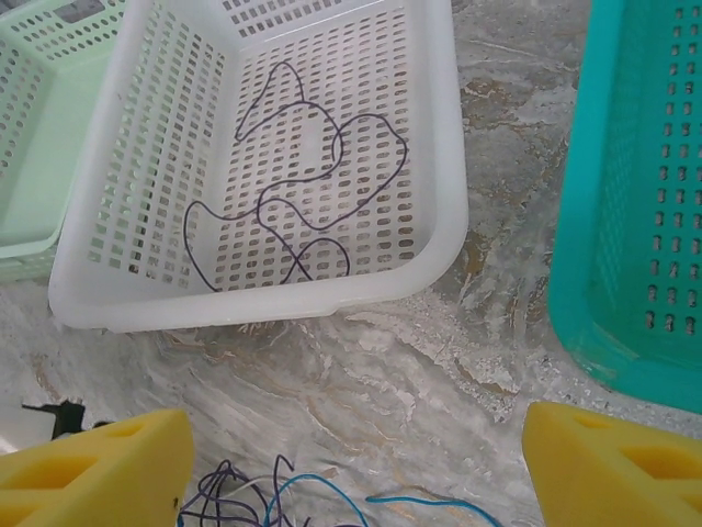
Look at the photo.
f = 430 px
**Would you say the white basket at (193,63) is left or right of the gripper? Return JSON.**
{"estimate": "left"}

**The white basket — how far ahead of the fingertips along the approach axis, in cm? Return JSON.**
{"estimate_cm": 36.7}

